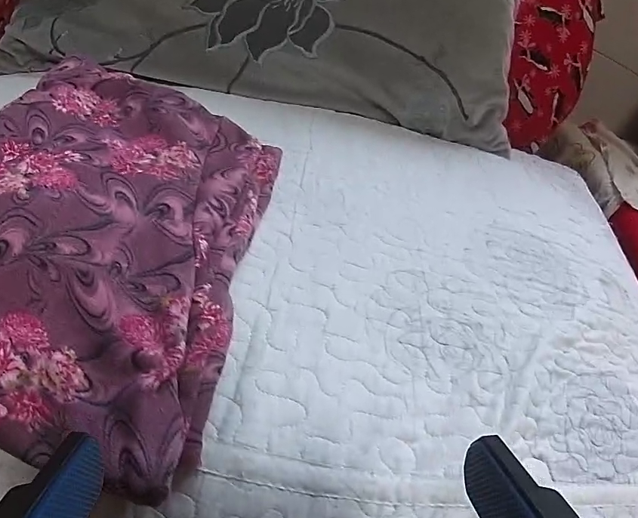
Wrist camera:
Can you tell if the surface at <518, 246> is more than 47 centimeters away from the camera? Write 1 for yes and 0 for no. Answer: 0
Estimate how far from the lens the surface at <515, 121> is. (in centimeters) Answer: Depth: 61.5 centimeters.
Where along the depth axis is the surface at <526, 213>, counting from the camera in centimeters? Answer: The surface at <526, 213> sits about 41.8 centimeters away.
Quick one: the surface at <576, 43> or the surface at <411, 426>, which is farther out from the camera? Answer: The surface at <576, 43>, I'd say.
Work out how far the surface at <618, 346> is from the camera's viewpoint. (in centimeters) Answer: About 30.1 centimeters.
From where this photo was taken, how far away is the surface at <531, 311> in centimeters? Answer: Looks like 30.6 centimeters.
